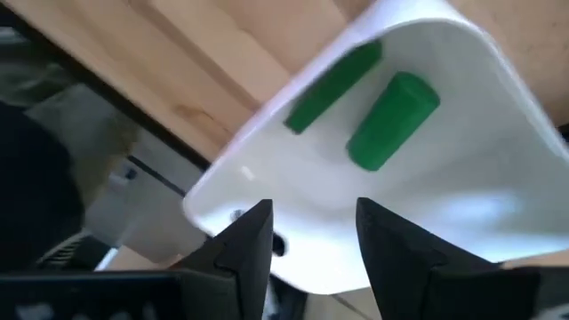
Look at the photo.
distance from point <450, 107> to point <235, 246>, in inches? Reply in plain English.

The direct distance between point <450, 107> and point <235, 246> works out to 6.7 in.

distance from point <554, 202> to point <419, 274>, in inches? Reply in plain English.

The direct distance between point <554, 202> and point <419, 274> works out to 5.2 in.

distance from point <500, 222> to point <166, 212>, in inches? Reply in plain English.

The direct distance between point <500, 222> and point <166, 212> works out to 74.6 in.

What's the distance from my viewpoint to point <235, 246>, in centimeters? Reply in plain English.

Point <235, 246> sits 6.9 cm from the camera.

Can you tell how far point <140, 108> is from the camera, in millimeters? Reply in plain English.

The depth of point <140, 108> is 257 mm.

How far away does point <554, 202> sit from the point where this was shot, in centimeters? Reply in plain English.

Seen from the camera, point <554, 202> lies at a depth of 14.5 cm.

